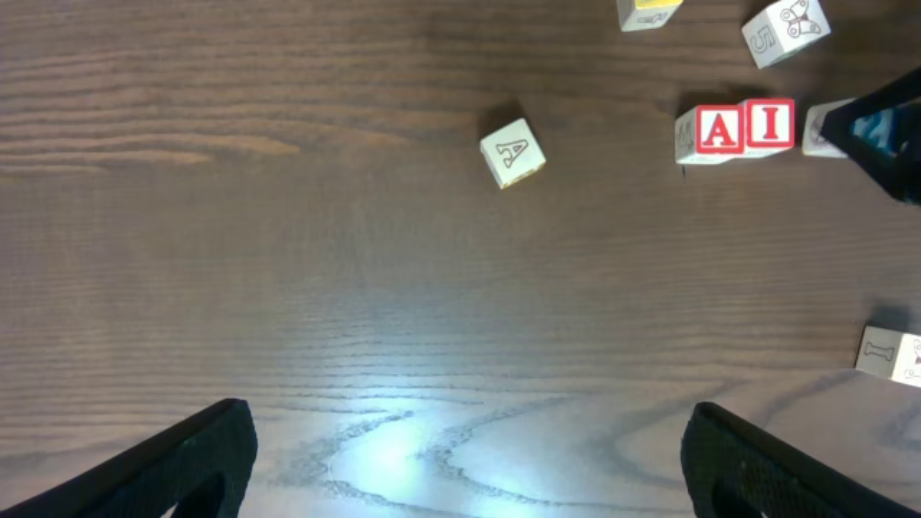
**Question:** How far forward of the tool tip is the white block at x=890, y=347, along the tool axis? (in centimetres)
**Answer:** 16 centimeters

**Question:** For the white block at x=890, y=347, what's the left/right correction for the gripper? (in centimetres)
**Answer:** 26 centimeters to the right

